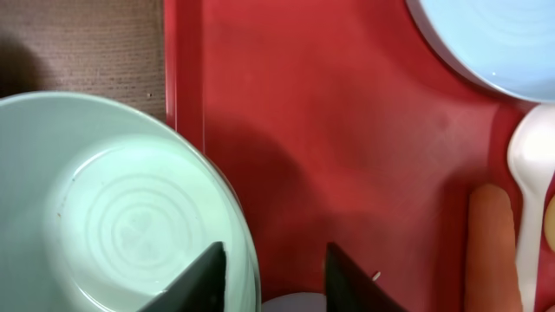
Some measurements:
In image terms, the vertical direction the spoon located at (531,155) must move to reach the carrot located at (492,293) is down.
In image terms, to be aligned with the gripper, the spoon located at (531,155) must travel to the left.
To sit at the horizontal centre of the frame, the carrot located at (492,293) should move left.
